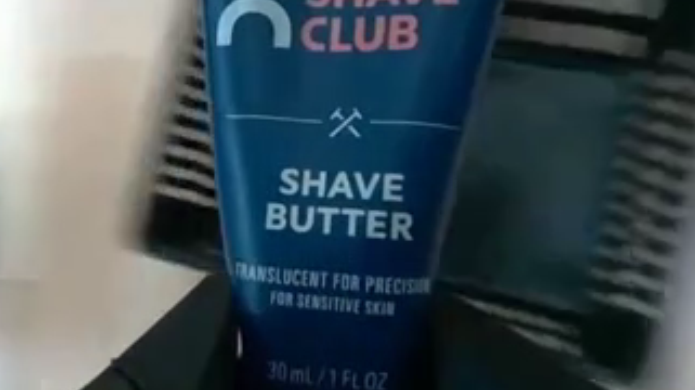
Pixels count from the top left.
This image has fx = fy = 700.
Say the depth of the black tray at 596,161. ~24.0 cm
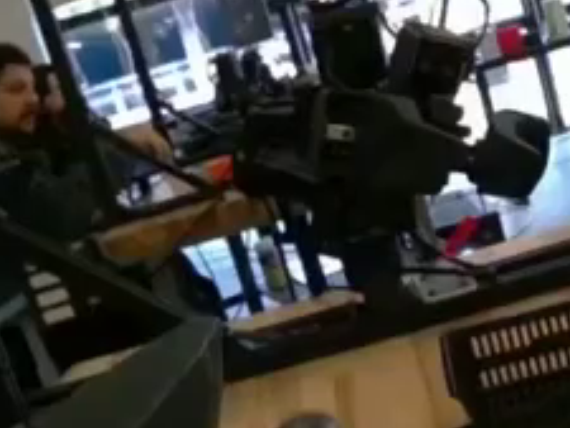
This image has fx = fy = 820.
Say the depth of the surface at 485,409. ~47.1 cm
